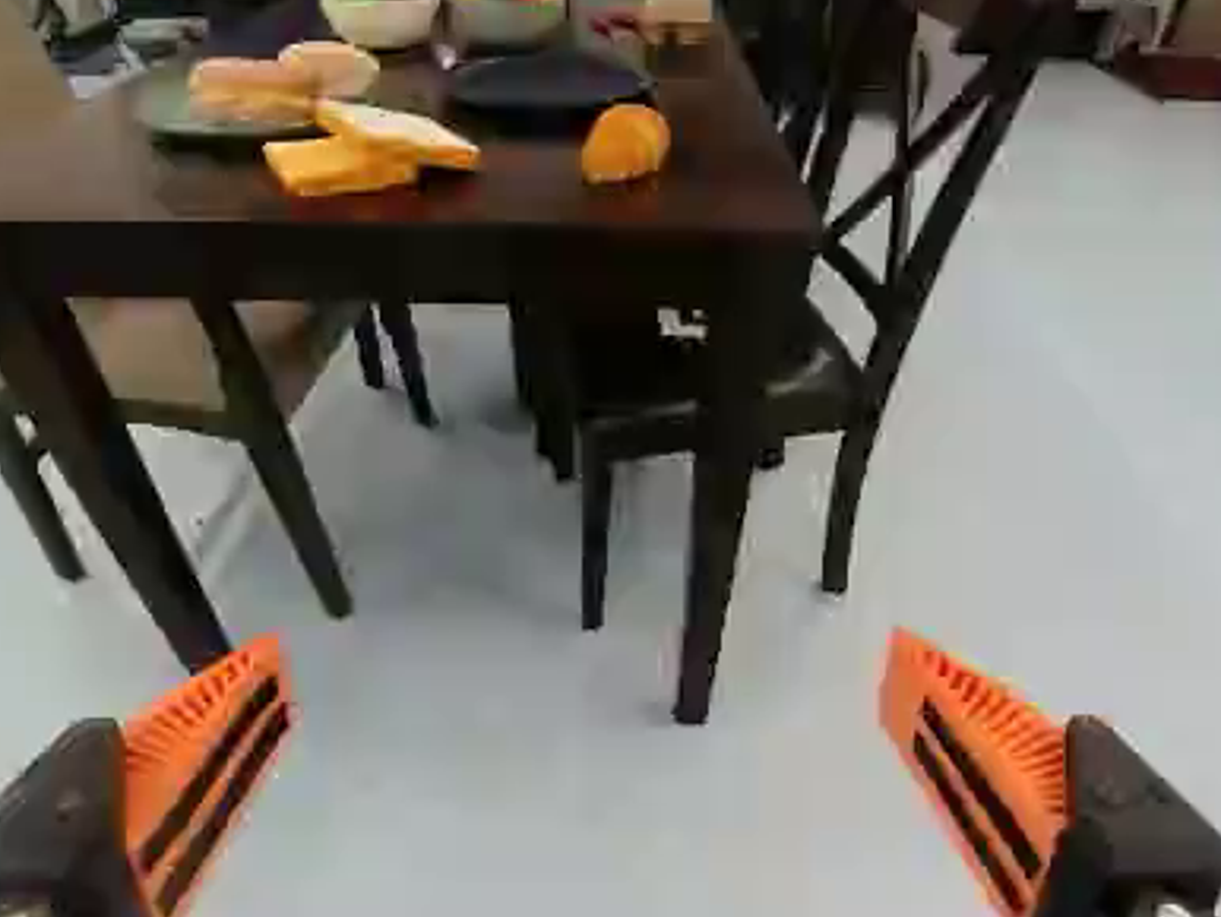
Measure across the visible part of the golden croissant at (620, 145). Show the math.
Real span: about 8.0 cm
Edge pixels: (583, 145), (669, 145)
Span in pixels = 669 - 583 = 86 px
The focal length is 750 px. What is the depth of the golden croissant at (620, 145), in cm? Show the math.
Depth = focal length * real span / span in pixels = 750 * 8.0 / 86 = 69.8 cm
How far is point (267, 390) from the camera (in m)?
0.910
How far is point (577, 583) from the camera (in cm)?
125.1
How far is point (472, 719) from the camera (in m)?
1.059
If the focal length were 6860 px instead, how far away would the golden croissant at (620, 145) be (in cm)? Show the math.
Depth = focal length * real span / span in pixels = 6860 * 8.0 / 86 = 638.1 cm
